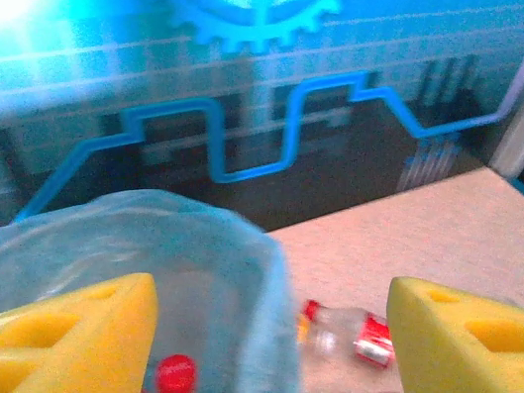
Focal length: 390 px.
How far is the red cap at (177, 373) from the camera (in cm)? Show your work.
True span: about 2.9 cm
Edge pixels: (157, 373), (196, 373)
Apparent span = 196 - 157 = 39 px
Distance from the camera = focal length * true span / apparent span = 390 * 2.9 / 39 = 29.0 cm
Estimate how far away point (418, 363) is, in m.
0.076
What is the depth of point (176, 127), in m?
0.485
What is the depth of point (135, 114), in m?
0.452
